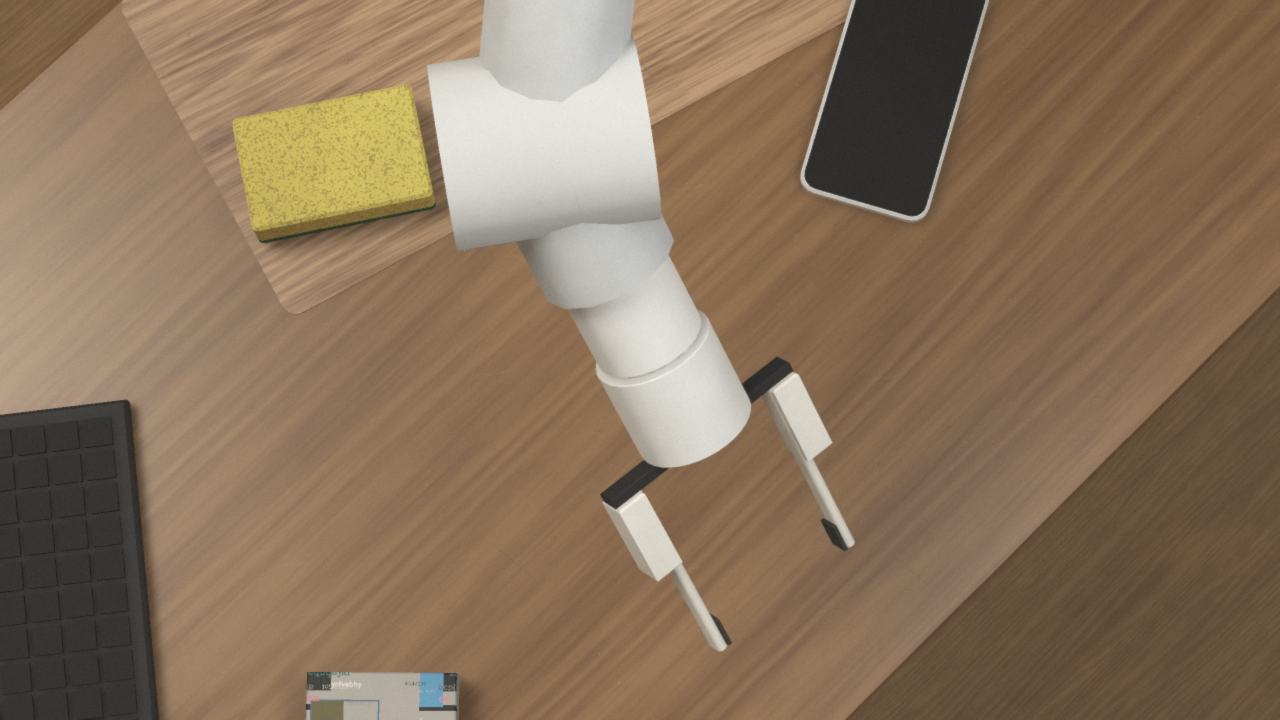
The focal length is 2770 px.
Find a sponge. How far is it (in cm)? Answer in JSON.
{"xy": [333, 163], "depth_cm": 157.8}
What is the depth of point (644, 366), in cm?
127.9
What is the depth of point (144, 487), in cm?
157.6
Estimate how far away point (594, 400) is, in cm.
158.7
